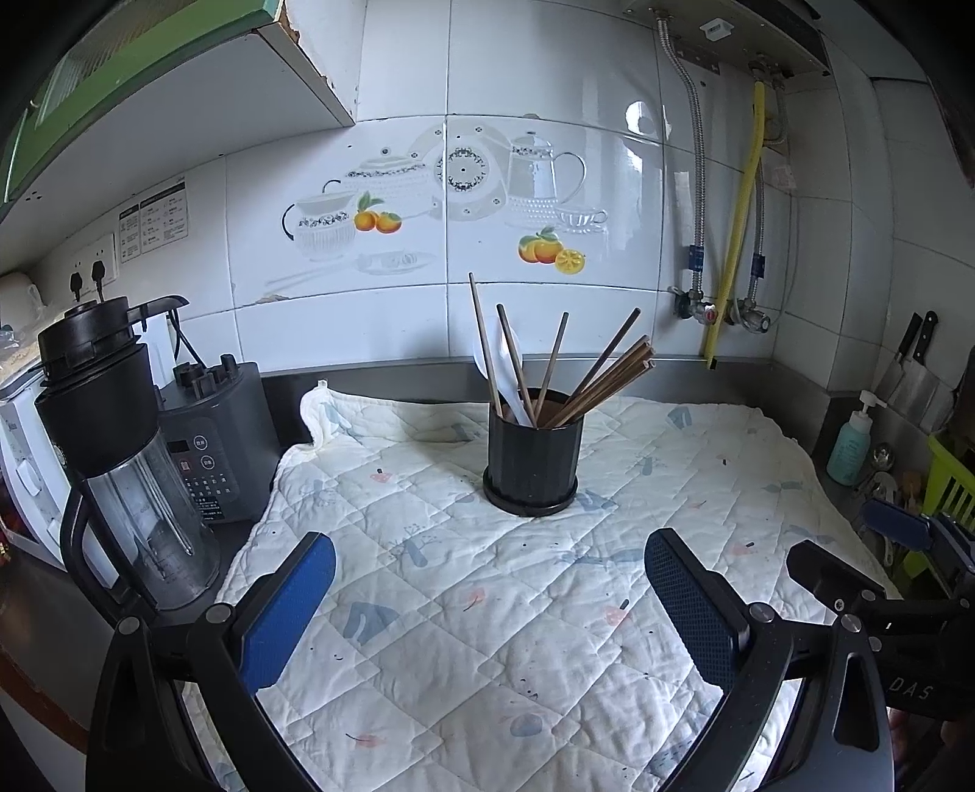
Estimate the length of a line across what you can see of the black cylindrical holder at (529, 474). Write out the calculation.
Real size ~ 9.8 cm
Opposite edges: (488, 460), (576, 468)
Size in pixels = sqrt((576 - 488)**2 + (468 - 460)**2) = 88 px
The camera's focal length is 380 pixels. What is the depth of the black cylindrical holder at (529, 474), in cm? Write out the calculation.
Depth = focal length * real size / size in pixels = 380 * 9.8 / 88 = 42.3 cm
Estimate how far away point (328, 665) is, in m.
0.234
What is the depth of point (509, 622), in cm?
28.4
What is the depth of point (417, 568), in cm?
33.7
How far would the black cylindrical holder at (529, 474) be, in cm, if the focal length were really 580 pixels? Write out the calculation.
Depth = focal length * real size / size in pixels = 580 * 9.8 / 88 = 64.6 cm
